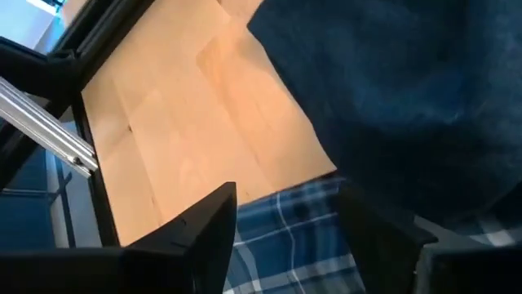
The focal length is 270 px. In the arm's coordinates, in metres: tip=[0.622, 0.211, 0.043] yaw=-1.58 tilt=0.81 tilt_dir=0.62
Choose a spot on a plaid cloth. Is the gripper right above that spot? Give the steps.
Plaid cloth: at (290, 258)
Going straight down, the gripper lands at: (320, 198)
Gap right in the picture ≈ -0.019 m
Gap up in the picture ≈ -0.030 m
Picture right, in the arm's axes = (cos(yaw), sin(yaw)) = (cos(-1.58), sin(-1.58)) = (-0.009, -1.000)
Picture up, in the arm's axes = (-sin(yaw), cos(yaw)) = (1.000, -0.009)
Move = gap right × picture right + gap up × picture up = -0.019 × (-0.009, -1.000) + (-0.030) × (1.000, -0.009) = (-0.030, 0.019) m
Goal = tip + move = (0.622, 0.211) + (-0.030, 0.019) = (0.592, 0.230) m
Distance to move = √((-0.030)² + 0.019²) = 0.036 m
Lined up (within 0.02 m)? 0.036 ≥ 0.02, so no
